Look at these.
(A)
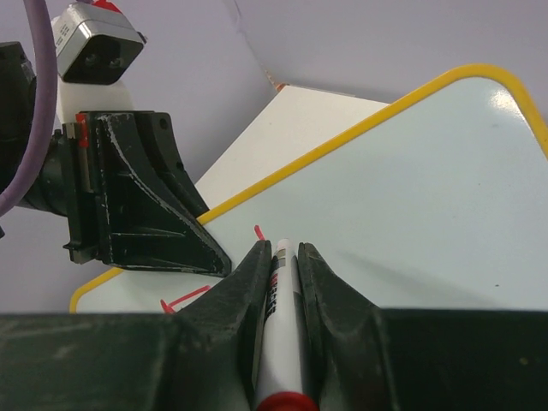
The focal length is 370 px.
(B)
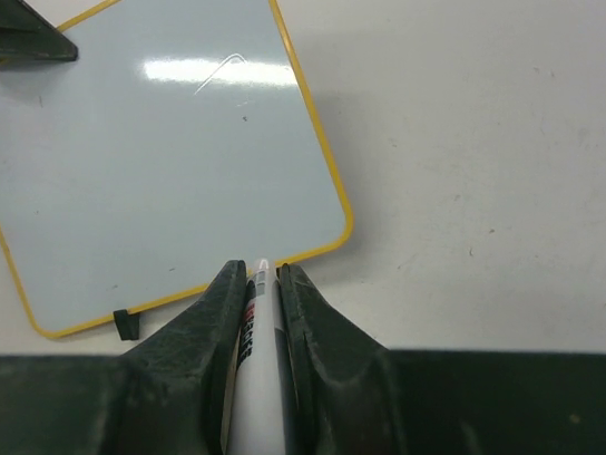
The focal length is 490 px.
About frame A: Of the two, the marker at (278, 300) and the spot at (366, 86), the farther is the spot at (366, 86).
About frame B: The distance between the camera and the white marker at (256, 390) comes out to 8.7 centimetres.
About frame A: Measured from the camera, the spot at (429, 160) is 18.2 centimetres away.
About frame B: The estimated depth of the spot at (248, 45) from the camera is 43.3 centimetres.
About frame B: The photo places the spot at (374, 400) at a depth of 3.8 centimetres.
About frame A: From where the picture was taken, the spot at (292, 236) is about 21.6 centimetres away.
